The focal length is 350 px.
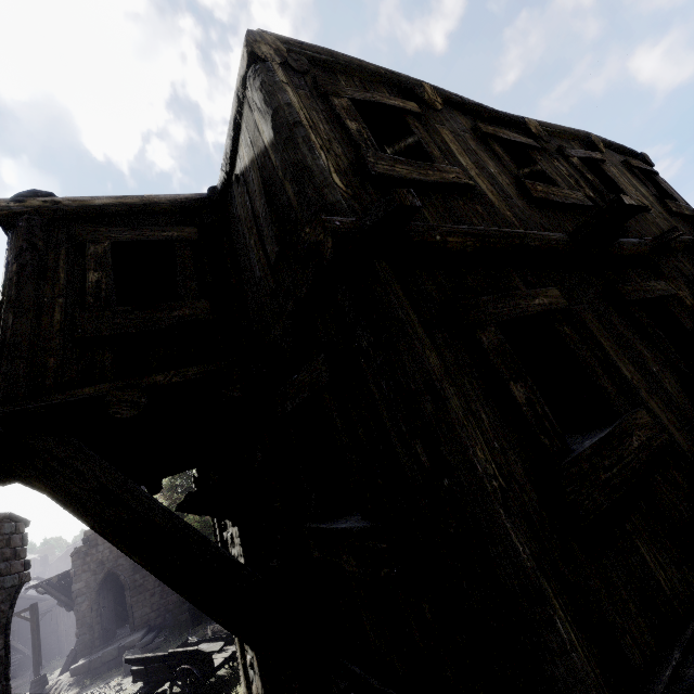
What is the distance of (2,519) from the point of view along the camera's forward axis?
39.6ft

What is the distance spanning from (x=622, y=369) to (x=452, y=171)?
2.39 meters

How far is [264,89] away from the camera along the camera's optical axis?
3.11 m

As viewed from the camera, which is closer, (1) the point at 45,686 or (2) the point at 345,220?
(2) the point at 345,220

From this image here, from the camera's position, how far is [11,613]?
1127 cm

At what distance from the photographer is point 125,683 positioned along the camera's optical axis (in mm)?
14484

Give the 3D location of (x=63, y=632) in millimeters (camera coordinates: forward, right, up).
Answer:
(35438, -28959, -29181)

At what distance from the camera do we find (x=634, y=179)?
666 cm

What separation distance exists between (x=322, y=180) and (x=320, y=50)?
2307 mm

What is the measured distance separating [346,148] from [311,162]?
0.57 metres

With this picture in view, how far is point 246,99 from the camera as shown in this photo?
11.6 ft

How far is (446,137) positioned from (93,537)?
30392 mm

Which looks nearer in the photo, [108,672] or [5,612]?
[5,612]

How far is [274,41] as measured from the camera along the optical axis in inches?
134

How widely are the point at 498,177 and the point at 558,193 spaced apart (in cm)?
95

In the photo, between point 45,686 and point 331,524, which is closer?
point 331,524

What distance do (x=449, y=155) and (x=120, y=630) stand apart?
114 ft

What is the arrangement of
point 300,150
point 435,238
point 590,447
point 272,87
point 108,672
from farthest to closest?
point 108,672 > point 272,87 > point 300,150 > point 435,238 > point 590,447

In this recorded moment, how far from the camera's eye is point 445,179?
10.8 feet

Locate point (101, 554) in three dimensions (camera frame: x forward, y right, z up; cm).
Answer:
(2292, -1622, -1372)

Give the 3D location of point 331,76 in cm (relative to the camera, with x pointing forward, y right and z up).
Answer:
(371, -17, 289)

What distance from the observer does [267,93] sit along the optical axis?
3.07 metres

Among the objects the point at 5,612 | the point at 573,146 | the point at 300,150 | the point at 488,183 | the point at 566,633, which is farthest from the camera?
the point at 5,612
